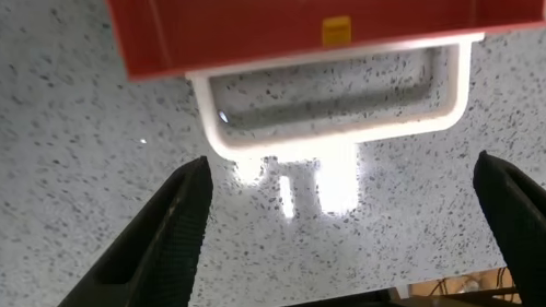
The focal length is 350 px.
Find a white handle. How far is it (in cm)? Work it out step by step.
Pixel: (391, 127)
Edges: (203, 120), (469, 80)
Apparent size = √((469 - 203)² + (120 - 80)²) = 269 px
True size ≈ 14.8 cm
Depth = focal length · true size / apparent size = 350 · 14.8 / 269 = 19.3 cm
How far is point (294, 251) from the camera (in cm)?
26.7
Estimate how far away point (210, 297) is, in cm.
27.1
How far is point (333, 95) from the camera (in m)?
0.228
